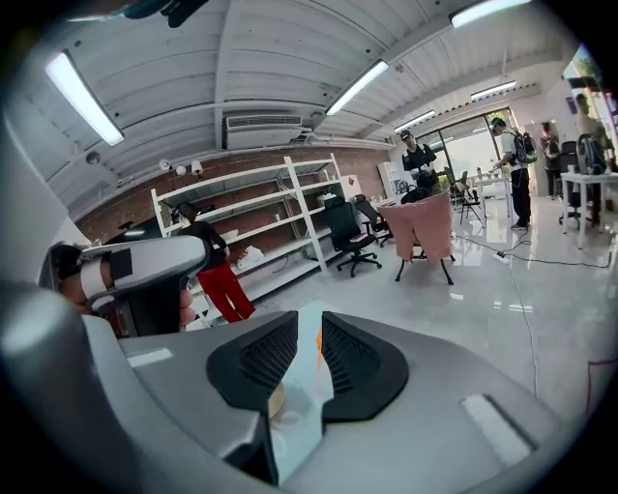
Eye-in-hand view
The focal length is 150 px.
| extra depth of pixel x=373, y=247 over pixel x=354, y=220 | 0.38 m |
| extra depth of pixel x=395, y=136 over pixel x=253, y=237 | 1.37 m |
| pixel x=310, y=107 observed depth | 1.79 m |
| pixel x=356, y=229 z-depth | 2.17 m |
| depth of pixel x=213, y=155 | 1.95 m |
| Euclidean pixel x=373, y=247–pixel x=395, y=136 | 4.33 m |
